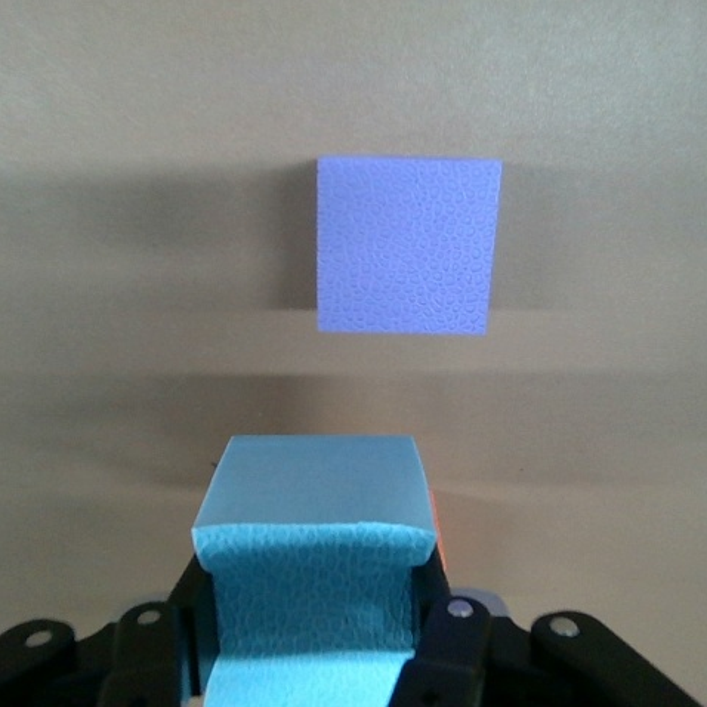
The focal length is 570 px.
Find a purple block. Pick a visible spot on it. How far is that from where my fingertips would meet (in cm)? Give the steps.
Where the fingertips would meet: at (319, 562), depth ≈ 16.4 cm
Purple block: at (407, 225), depth ≈ 18.3 cm
Ahead = object depth - fingertip depth = 18.3 - 16.4 = 1.9 cm
Right of the fingertips ≈ 2.7 cm
Down from the fingertips ≈ -10.1 cm
Distance = √(ahead² + right² + down²) = √(1.9² + 2.7² + (-10.1)²) = 10.6 cm
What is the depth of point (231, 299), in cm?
25.5
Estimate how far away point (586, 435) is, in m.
0.28
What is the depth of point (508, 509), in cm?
29.1
